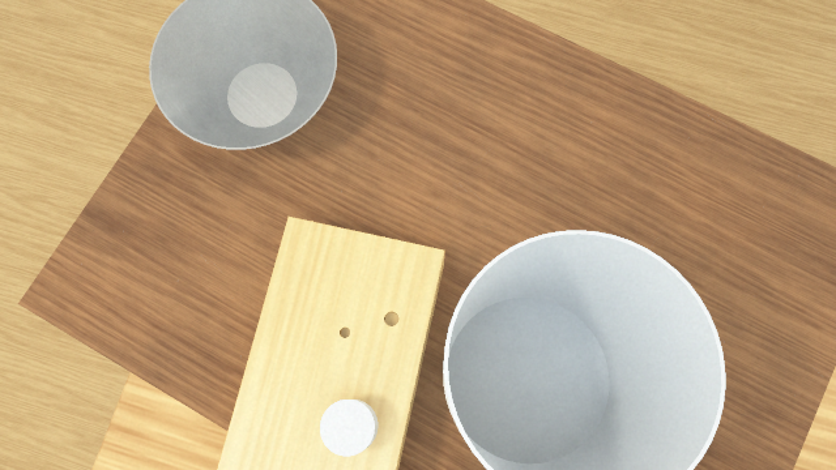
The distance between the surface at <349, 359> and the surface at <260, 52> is 27 cm.
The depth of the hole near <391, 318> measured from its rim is 1 cm.
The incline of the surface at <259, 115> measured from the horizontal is 0°.
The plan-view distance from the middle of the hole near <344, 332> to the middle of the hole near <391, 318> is 3 cm.
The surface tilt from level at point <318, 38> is 56°.
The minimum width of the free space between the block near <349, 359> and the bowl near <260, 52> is 5 cm.
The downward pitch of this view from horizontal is 76°.
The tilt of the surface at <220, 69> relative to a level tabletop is 55°.
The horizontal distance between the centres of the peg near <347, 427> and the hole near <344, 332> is 6 cm.
